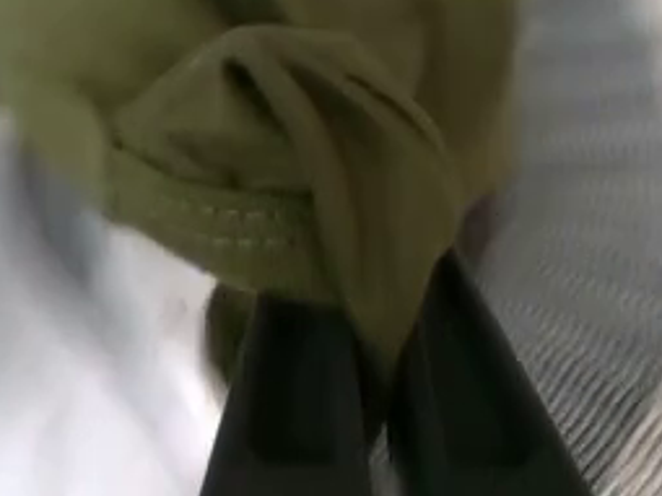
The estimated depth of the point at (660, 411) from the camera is 48.4 centimeters.
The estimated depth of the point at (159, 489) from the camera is 71.1 centimeters.
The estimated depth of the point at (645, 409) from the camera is 49.1 centimeters.
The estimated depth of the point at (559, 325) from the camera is 55.0 centimeters.
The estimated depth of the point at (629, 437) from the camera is 49.2 centimeters.
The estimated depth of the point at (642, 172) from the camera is 49.3 centimeters.
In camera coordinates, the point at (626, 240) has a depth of 51.2 centimeters.
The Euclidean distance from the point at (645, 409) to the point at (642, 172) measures 13.5 centimeters.
